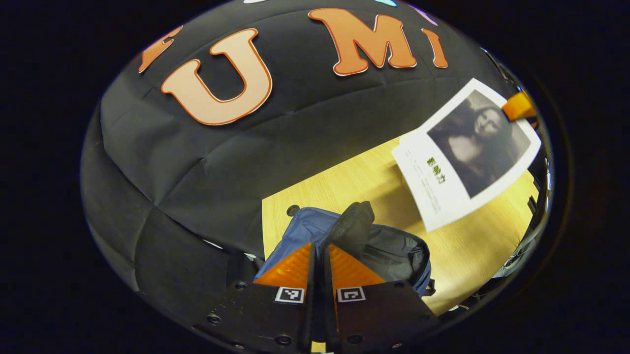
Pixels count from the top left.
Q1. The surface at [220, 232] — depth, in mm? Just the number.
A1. 564

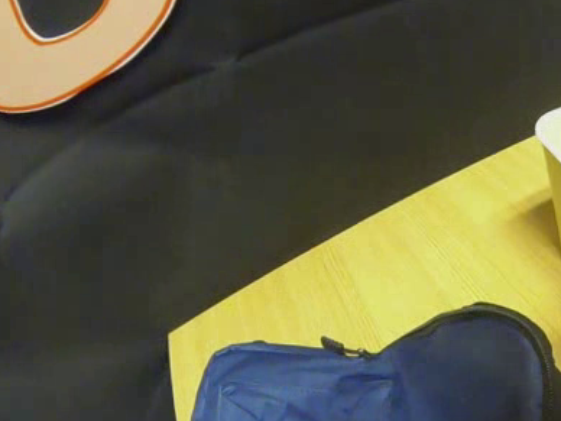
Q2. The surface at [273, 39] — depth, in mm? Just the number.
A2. 497

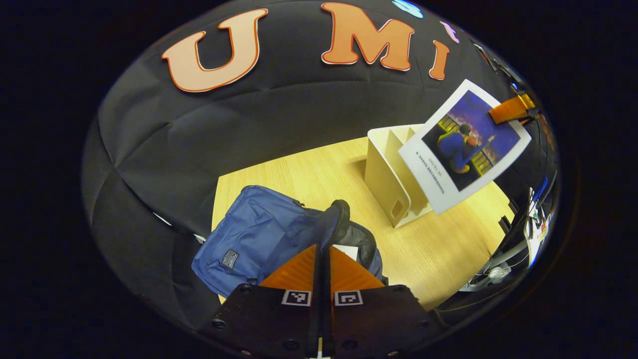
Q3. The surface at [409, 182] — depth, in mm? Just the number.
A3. 429

